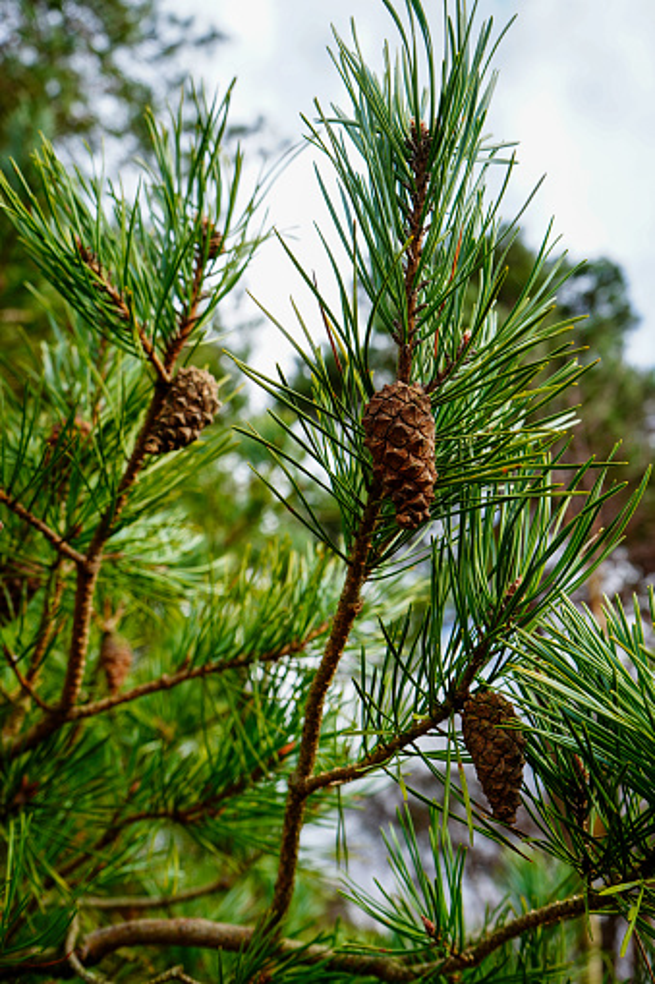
How far are the pine twig at (317, 702) and the pine cone at (402, 449) from each other?

10.8 centimetres

Whats the length of the pine cone at (402, 449)

4.8 centimetres

What's the minimum gripper opening that fits around the pine cone at (402, 449)?

2.0 centimetres

